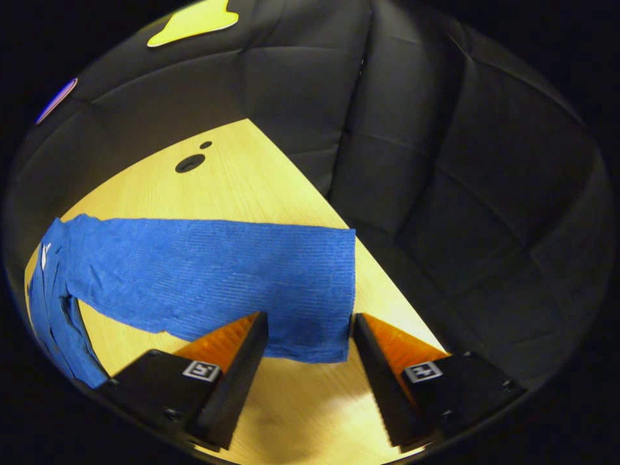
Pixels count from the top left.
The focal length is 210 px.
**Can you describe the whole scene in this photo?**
A wide-angle view looks down on a light wooden table with a blue ribbed garment lying on it. Two black gripper fingers with orange parts and black-and-white square markers reach in from the bottom. Dark, padded-looking material surrounds the table at the top and right.

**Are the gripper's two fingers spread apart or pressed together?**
The two fingers are spread apart, with a gap between them.

**Tell me the distance between the camera and the surface at (165, 123). No need to be exact.**
11 in

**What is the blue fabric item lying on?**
It is lying on a light wooden tabletop.

